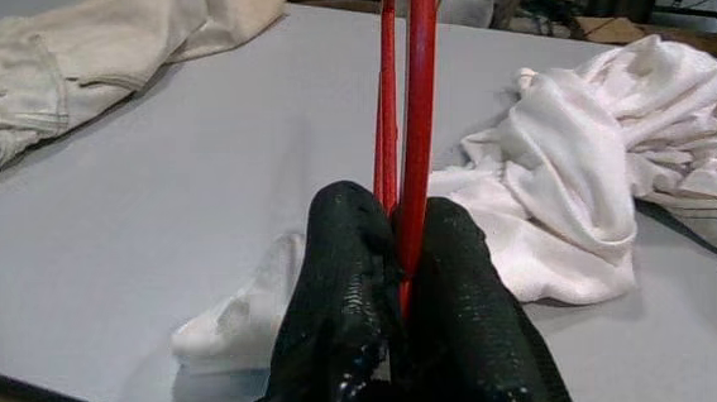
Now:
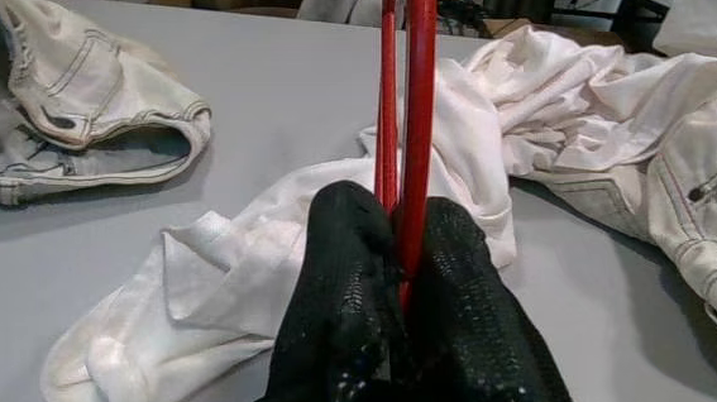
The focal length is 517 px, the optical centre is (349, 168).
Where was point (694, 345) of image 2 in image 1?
out of view
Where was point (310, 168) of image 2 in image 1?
hidden
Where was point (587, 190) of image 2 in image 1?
[716, 218]
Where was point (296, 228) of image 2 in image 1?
hidden
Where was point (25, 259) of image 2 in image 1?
[149, 249]
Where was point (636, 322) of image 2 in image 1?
out of view
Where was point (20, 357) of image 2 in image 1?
[150, 345]
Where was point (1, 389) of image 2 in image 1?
[136, 375]
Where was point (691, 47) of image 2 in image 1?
out of view
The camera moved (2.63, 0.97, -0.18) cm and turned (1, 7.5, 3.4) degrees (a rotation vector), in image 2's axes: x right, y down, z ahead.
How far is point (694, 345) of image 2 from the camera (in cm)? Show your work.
Same point in image 1: out of view, so can't triangulate
Depth by eye ≈ 26.3 cm
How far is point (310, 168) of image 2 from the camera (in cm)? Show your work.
Same point in image 1: hidden, so can't triangulate
Depth by eye ≈ 33.9 cm
